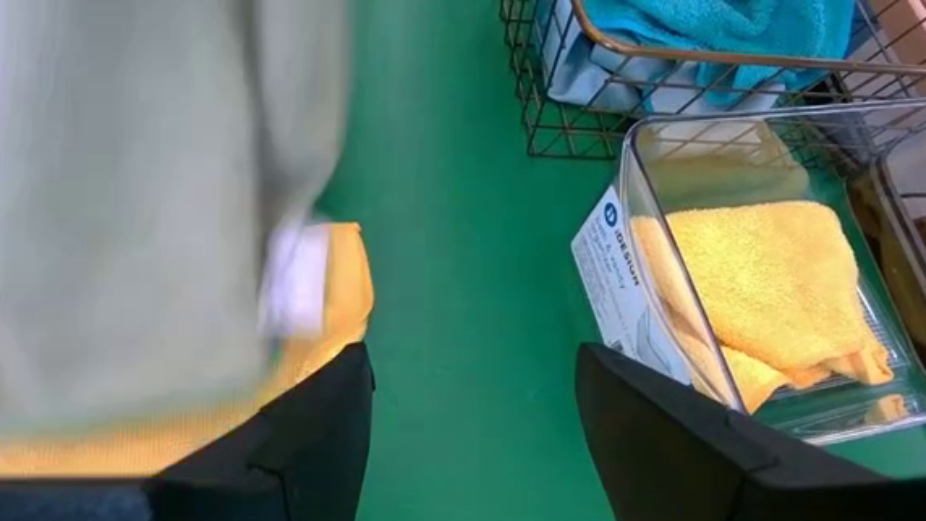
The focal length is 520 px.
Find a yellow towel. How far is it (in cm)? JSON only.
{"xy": [768, 251], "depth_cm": 30.4}
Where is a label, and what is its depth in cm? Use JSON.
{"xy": [630, 327], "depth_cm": 27.1}
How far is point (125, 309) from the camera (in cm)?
23.0
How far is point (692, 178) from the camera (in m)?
0.357
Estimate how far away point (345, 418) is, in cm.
8.0
